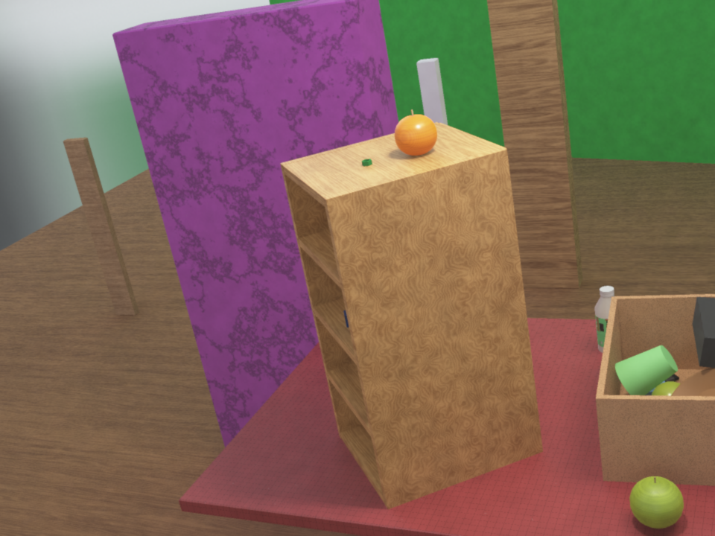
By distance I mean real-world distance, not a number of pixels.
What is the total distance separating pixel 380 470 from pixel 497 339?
0.31 meters

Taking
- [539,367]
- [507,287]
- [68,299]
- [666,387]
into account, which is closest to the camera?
[507,287]

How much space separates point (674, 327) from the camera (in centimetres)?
186.9

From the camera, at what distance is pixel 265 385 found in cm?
291.1

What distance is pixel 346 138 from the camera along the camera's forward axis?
2.43 metres

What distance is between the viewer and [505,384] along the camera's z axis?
64.98 inches

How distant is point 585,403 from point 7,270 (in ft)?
14.76

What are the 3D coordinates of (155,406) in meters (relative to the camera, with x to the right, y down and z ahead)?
(-0.797, 0.548, 3.590)

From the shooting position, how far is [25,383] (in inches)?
157.72

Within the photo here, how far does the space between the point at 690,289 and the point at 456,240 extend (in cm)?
248.8

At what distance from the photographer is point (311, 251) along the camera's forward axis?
1.65 metres

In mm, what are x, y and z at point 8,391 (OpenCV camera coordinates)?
(-1514, 538, 3953)

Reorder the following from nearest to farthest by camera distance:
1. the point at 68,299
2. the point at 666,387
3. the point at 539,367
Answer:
the point at 666,387
the point at 539,367
the point at 68,299

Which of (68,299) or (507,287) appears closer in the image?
(507,287)

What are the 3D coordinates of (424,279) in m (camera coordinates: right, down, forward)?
(0.113, 0.019, 1.530)

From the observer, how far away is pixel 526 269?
3.95m

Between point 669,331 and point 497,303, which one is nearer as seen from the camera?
point 497,303

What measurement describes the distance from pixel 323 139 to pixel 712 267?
2.15 meters

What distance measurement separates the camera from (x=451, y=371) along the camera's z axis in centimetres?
160.4

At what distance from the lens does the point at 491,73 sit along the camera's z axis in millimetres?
5741

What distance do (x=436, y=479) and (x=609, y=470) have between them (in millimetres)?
308

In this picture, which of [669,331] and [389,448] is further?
[669,331]

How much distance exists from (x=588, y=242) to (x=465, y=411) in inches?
113.19
